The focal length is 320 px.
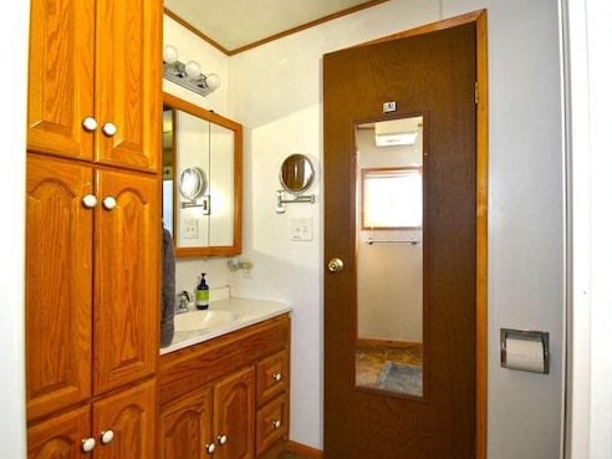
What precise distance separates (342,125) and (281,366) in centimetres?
141

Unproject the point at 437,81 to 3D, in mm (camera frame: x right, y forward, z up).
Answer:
(623, 1602, 709)

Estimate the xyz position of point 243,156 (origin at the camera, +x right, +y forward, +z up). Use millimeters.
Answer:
(-427, 2150, 489)

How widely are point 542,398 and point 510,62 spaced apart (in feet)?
4.71

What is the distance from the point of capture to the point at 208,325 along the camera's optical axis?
5.78 ft

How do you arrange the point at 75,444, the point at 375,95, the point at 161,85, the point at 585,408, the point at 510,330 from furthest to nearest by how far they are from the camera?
the point at 375,95 > the point at 510,330 > the point at 161,85 > the point at 75,444 > the point at 585,408

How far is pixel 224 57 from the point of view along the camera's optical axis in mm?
2193

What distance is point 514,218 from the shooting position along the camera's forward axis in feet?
4.76

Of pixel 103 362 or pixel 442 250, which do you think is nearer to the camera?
pixel 103 362

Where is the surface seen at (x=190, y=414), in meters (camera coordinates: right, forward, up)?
(-0.48, 1.29, -0.76)

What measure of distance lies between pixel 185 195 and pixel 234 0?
1.07 meters

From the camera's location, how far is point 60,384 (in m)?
0.80

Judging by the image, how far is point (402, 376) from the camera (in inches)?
65.0

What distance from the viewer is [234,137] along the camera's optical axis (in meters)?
2.09

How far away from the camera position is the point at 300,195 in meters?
1.94

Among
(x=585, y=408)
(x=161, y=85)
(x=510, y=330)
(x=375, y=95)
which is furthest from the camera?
(x=375, y=95)

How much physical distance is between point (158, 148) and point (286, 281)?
1.15m

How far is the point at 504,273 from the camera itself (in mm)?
1462

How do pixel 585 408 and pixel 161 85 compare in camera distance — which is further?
pixel 161 85

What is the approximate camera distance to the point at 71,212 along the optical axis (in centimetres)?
84

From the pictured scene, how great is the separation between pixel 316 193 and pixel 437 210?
2.16ft

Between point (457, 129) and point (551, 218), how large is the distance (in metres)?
0.55

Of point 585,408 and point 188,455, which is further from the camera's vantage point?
point 188,455
